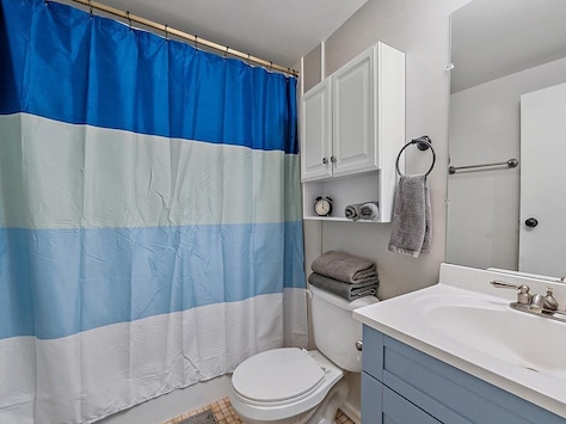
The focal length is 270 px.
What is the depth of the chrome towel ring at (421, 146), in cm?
112.2
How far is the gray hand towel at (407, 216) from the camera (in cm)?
109.4
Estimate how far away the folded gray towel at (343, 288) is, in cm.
132.1
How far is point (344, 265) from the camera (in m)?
1.36
